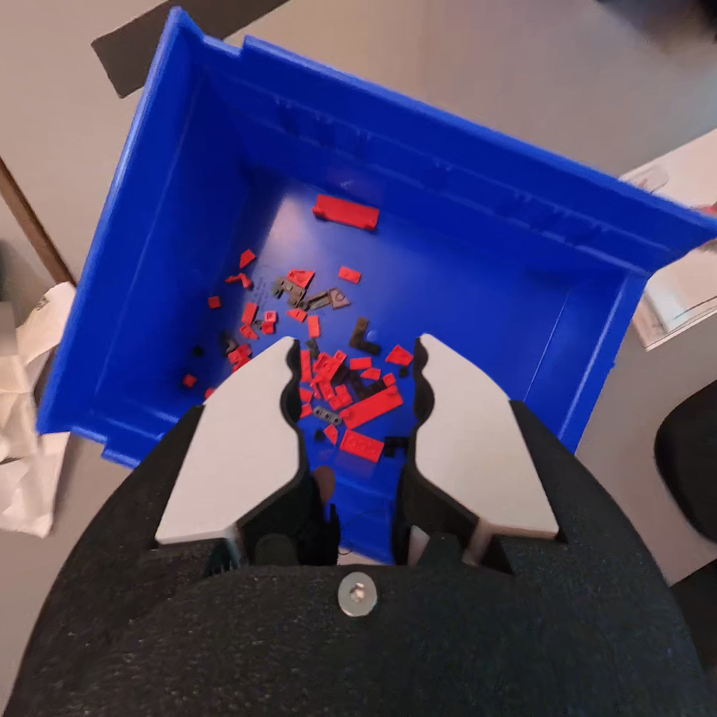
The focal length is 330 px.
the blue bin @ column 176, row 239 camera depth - 20.5 cm.
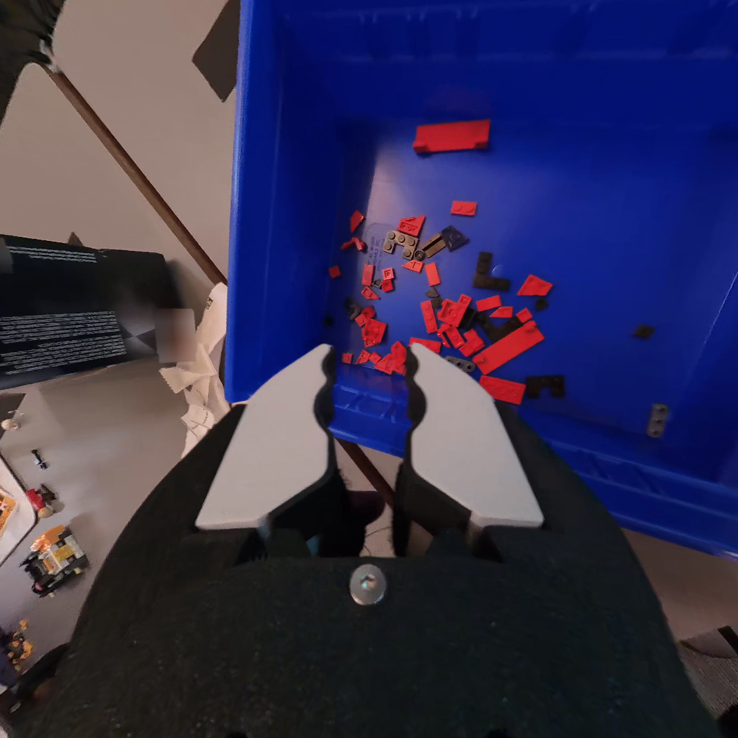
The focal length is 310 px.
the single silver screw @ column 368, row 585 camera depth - 5.2 cm.
